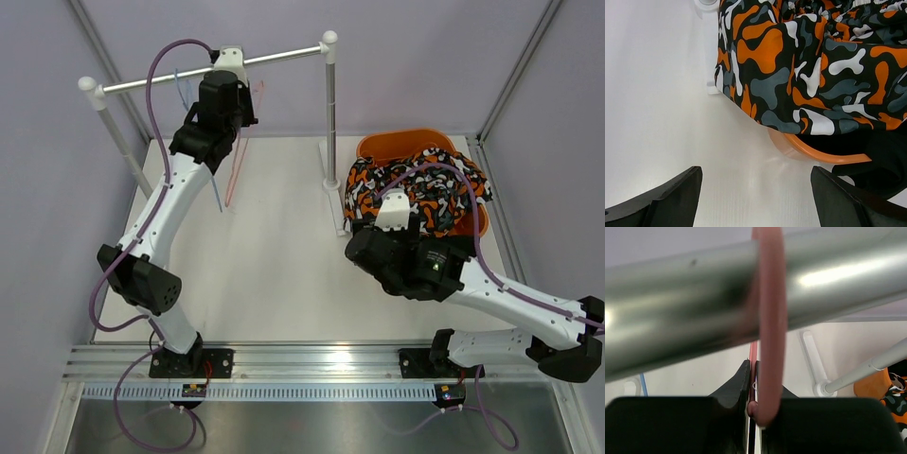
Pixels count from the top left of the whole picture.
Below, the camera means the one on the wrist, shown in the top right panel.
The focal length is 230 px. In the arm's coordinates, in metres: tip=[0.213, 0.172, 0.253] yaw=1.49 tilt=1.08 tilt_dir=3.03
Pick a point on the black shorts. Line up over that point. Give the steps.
Black shorts: at (895, 166)
Spot straight below the gripper: (749, 183)
Gap right in the image ≈ 0.146 m
Gap up in the image ≈ 0.010 m
Image right, in the arm's axes = (cos(yaw), sin(yaw)) = (cos(1.49), sin(1.49)) = (0.081, 0.997)
Image up, in the arm's axes = (-sin(yaw), cos(yaw)) = (-0.997, 0.081)
Move = gap right × image right + gap up × image up = 0.146 × (0.081, 0.997) + 0.010 × (-0.997, 0.081) = (0.002, 0.146) m
Goal = tip + move = (0.213, 0.172) + (0.002, 0.146) = (0.215, 0.318) m
Distance to move = √(0.002² + 0.146²) = 0.146 m
Lined up before the move (within 0.02 m)? 0.146 ≥ 0.02, so no
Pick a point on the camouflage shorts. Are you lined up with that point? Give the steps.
Camouflage shorts: at (819, 70)
Spot straight below the gripper: (749, 183)
Gap right in the image ≈ 0.078 m
Gap up in the image ≈ 0.121 m
Image right, in the arm's axes = (cos(yaw), sin(yaw)) = (cos(1.49), sin(1.49)) = (0.081, 0.997)
Image up, in the arm's axes = (-sin(yaw), cos(yaw)) = (-0.997, 0.081)
Move = gap right × image right + gap up × image up = 0.078 × (0.081, 0.997) + 0.121 × (-0.997, 0.081) = (-0.114, 0.088) m
Goal = tip + move = (0.213, 0.172) + (-0.114, 0.088) = (0.099, 0.260) m
Distance to move = √((-0.114)² + 0.088²) = 0.144 m
Lined up (within 0.02 m)? 0.144 ≥ 0.02, so no
